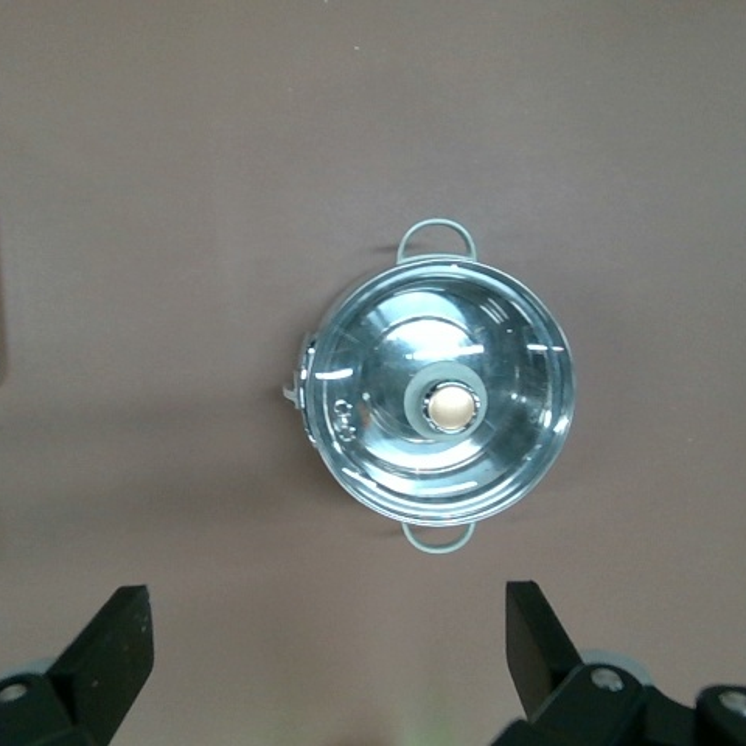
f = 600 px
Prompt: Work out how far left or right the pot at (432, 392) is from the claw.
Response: 6.5 centimeters to the right

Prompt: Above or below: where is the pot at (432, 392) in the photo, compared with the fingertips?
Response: above

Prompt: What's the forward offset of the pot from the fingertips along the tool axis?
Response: 32.2 centimeters

